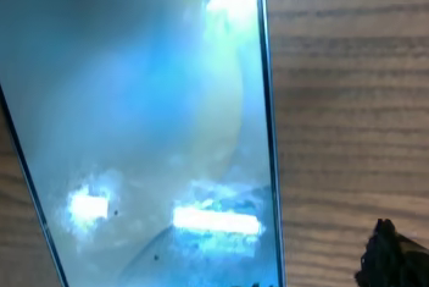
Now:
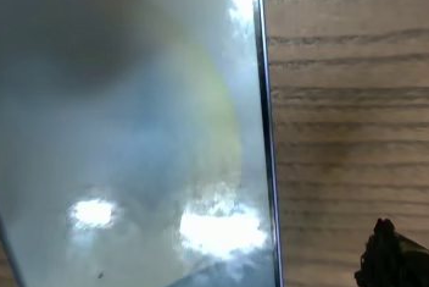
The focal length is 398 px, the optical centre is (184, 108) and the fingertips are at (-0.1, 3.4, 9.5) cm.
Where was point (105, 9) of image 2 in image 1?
out of view
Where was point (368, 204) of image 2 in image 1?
[357, 146]
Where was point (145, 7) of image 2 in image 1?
out of view
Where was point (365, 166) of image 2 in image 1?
[353, 110]
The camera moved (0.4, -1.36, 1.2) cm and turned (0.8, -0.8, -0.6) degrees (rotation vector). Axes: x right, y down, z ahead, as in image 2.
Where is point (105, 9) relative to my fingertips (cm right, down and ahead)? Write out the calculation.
In image 1: out of view, so can't triangulate
Estimated depth ≈ 8.8 cm
Right of the camera = (x - centre x) × depth / focal length = (105 - 184) × 8.8 / 398 = -1.7 cm
Down from the camera = (y - centre y) × depth / focal length = (9 - 108) × 8.8 / 398 = -2.2 cm
From the fingertips = (right, down, depth) - fingertips = (-1.7, -2.2, 8.8) - (-0.1, 3.4, 9.5) = (-1.6, -5.6, -0.7) cm
Between the fingers? no
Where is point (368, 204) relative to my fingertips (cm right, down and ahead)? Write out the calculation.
In image 1: (357, 146)
Lens distortion: small
Corrected for the turn = (357, 146) rotated by (-0.8, 0.8, 0.6) degrees = (363, 154)
Parallax in y = 154 - 204 = -50 px
Pixels from centre = 154 - 108 = 46 px
Depth = (focal length × move down - pixels from centre × move ahead) / parallax = (398 × (-1.36) - 46 × 1.2) / (-50) = (-541.28 - 55.2) / (-50) = -596.48 / (-50) = 11.9 cm
Right of the camera = (x - centre x) × depth / focal length = (368 - 184) × 11.9 / 398 = 5.5 cm
Down from the camera = (y - centre y) × depth / focal length = (204 - 108) × 11.9 / 398 = 2.9 cm
From the fingertips = (right, down, depth) - fingertips = (5.5, 2.9, 11.9) - (-0.1, 3.4, 9.5) = (5.6, -0.5, 2.4) cm
Between the fingers? no
